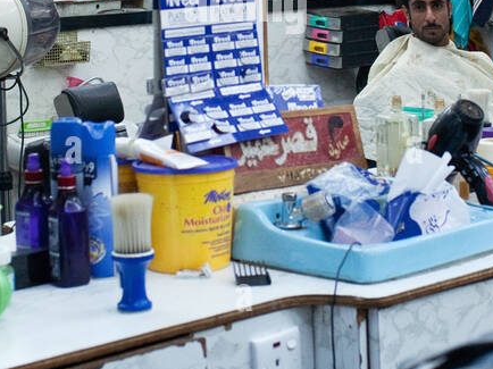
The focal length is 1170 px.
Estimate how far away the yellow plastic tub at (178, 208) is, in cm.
240.6
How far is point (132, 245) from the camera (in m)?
2.137
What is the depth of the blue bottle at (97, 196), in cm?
241.0
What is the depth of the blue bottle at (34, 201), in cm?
240.0
